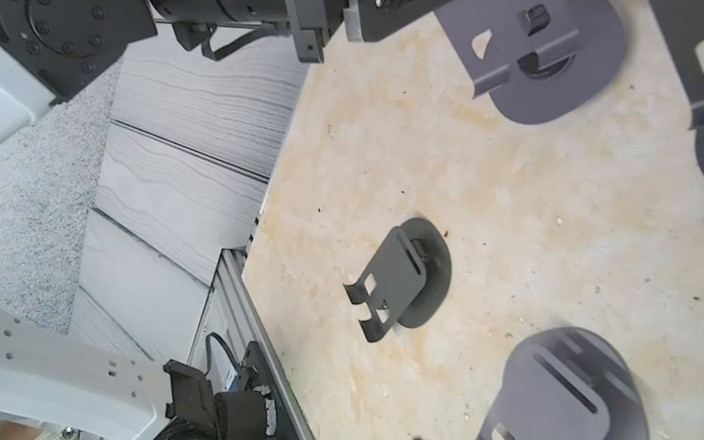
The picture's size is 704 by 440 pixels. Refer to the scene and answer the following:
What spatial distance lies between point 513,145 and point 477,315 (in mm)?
116

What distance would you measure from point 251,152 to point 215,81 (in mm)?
114

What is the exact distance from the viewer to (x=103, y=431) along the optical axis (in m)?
0.416

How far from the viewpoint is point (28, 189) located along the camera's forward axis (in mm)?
579

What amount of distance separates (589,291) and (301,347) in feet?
1.101

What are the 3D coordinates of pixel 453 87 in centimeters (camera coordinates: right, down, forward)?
(8.5, -10.4, 37.4)

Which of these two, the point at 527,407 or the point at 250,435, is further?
the point at 250,435

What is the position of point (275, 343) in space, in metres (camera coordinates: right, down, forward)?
(-0.096, 0.144, 0.568)

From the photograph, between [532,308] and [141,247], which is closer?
[532,308]

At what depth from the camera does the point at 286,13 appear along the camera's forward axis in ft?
0.711

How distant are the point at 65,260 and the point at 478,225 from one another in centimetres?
59.3

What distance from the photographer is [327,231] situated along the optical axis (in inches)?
19.88

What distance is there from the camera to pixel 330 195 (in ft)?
1.669

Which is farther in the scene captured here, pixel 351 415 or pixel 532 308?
pixel 351 415

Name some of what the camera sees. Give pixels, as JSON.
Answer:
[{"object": "lilac phone stand", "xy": [532, 38]}]

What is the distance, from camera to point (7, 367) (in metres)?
0.342

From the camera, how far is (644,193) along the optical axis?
0.247m

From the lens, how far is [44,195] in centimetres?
59.1
